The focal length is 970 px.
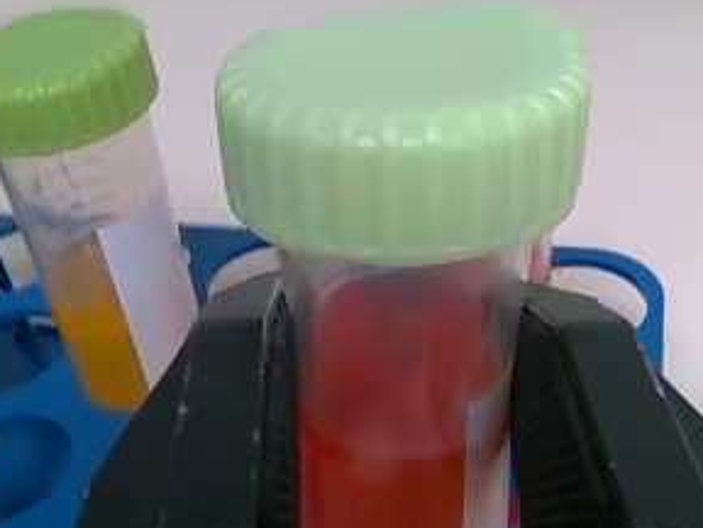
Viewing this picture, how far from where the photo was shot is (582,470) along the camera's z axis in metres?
0.076

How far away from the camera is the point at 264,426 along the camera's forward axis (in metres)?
0.078

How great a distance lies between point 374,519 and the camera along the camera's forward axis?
0.337 ft

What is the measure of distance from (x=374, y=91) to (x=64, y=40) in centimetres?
9.7

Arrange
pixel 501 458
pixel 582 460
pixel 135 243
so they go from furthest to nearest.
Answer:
pixel 135 243 → pixel 501 458 → pixel 582 460

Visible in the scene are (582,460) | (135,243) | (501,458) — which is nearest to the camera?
(582,460)

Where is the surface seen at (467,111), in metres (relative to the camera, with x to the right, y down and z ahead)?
(0.009, -0.012, 0.077)

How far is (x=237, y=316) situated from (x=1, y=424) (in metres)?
0.115

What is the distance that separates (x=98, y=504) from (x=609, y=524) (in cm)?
3.7

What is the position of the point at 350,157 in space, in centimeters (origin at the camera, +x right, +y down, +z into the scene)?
(0.0, -0.8, 7.7)

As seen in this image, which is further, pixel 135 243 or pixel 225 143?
pixel 135 243

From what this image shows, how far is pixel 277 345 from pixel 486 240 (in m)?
0.024

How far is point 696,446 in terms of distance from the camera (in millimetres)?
75

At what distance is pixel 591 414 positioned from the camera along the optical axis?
79mm

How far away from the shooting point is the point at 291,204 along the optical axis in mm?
81

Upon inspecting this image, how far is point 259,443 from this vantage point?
0.245 ft

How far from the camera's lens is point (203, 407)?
0.261ft

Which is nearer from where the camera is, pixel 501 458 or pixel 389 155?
pixel 389 155

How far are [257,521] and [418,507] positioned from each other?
0.120ft

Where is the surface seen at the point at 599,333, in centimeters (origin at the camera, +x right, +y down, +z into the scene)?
(2.3, 0.7, 9.2)

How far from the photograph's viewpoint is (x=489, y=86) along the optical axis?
81 millimetres

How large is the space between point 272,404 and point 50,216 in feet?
0.311

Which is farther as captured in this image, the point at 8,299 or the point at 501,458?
the point at 8,299
